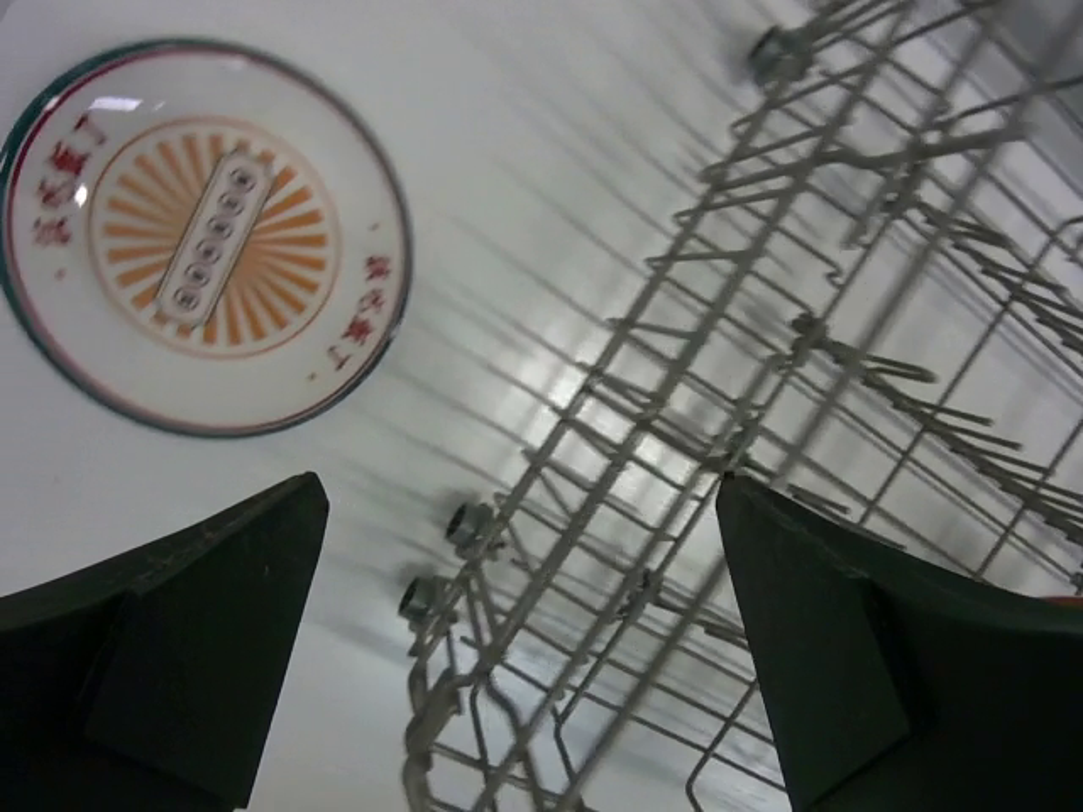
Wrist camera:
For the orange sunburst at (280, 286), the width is 0.123 metres.
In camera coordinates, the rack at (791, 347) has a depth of 0.431 metres.
